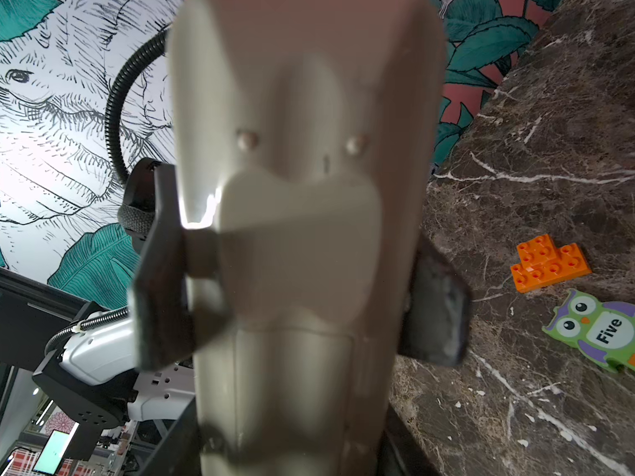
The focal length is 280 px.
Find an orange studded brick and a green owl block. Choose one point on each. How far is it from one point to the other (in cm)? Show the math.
Orange studded brick: pixel (550, 262), depth ≈ 30.4 cm
Green owl block: pixel (609, 332), depth ≈ 24.2 cm
Difference in the image plane ≈ 5.3 cm
Depth difference = 30.4 − 24.2 = 6.2 cm
Total distance = √(difference in the image plane² + depth difference²) = √(5.3² + 6.2²) = 8.2 cm
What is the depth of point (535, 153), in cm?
39.0
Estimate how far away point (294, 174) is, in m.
0.05
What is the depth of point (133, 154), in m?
0.53
